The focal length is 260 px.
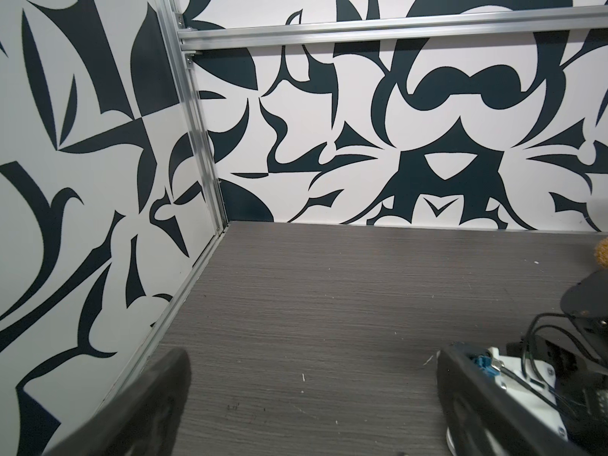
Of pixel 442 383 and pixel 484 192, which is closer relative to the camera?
pixel 442 383

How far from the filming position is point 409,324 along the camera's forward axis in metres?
0.43

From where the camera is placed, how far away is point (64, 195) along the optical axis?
345 mm

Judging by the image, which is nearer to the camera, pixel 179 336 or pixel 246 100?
pixel 179 336

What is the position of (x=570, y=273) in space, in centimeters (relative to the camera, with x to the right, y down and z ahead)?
(53.6, 8.6, 50.0)

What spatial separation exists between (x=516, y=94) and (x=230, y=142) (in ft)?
2.12

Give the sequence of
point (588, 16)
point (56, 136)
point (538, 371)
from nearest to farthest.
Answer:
1. point (538, 371)
2. point (56, 136)
3. point (588, 16)

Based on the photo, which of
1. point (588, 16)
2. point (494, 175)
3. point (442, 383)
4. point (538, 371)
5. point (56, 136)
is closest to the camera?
point (442, 383)

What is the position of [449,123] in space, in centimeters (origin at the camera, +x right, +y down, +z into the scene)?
(32.7, -22.0, 55.5)

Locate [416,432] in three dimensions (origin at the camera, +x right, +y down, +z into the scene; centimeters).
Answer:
(13.8, 23.4, 31.7)

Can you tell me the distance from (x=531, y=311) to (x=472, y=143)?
0.35 m

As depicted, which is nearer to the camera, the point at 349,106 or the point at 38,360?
the point at 38,360

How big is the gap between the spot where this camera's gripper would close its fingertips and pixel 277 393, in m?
0.32

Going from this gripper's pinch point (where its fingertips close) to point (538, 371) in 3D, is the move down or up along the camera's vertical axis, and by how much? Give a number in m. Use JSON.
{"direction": "down", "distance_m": 0.069}

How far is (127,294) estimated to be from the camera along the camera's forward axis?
0.46 m

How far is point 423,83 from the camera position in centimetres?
52.1

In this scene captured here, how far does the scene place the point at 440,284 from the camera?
1.635ft

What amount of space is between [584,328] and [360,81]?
517 mm

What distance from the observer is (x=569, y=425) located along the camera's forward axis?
0.20 metres

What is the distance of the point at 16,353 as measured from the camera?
30.8 cm

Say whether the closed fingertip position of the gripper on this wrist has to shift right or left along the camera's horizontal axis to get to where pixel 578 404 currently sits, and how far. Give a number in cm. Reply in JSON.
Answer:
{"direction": "right", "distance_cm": 20.9}

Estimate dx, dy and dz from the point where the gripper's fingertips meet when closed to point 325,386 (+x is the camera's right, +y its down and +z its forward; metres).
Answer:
(0.029, 0.161, 0.270)

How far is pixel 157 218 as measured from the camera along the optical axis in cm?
51.9

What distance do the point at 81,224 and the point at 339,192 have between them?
51.7 centimetres

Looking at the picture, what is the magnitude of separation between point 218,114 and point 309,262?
1.289 ft

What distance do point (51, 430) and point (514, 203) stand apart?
953 millimetres

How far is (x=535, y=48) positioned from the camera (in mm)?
467
